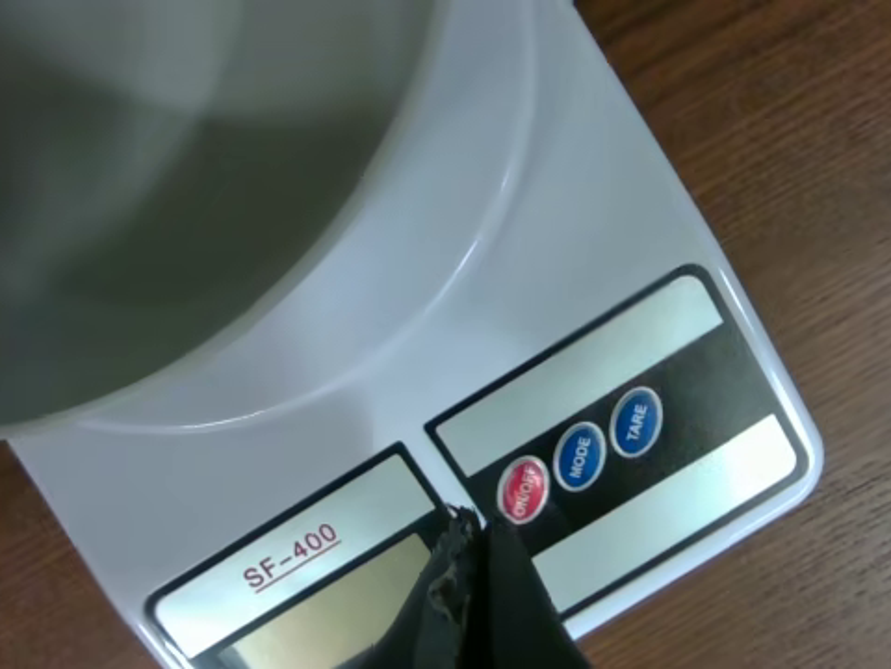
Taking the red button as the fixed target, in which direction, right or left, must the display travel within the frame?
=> right
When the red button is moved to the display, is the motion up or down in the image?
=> down
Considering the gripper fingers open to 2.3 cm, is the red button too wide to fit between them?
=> no
